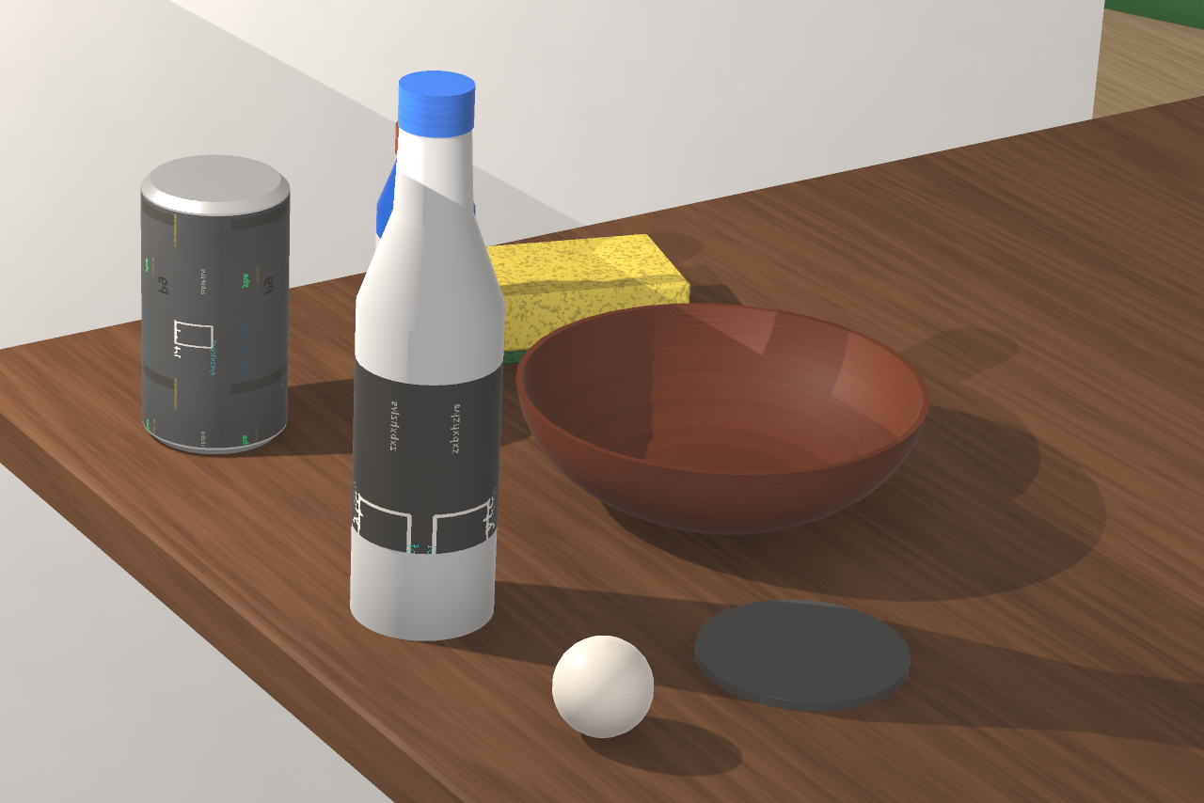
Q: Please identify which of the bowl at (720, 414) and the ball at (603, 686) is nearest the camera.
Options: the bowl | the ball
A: the ball
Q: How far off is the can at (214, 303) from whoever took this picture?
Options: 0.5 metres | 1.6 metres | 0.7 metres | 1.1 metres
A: 1.6 metres
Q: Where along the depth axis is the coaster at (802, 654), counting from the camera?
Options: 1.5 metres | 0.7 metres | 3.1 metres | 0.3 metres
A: 1.5 metres
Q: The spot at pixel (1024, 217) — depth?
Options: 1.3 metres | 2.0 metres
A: 2.0 metres
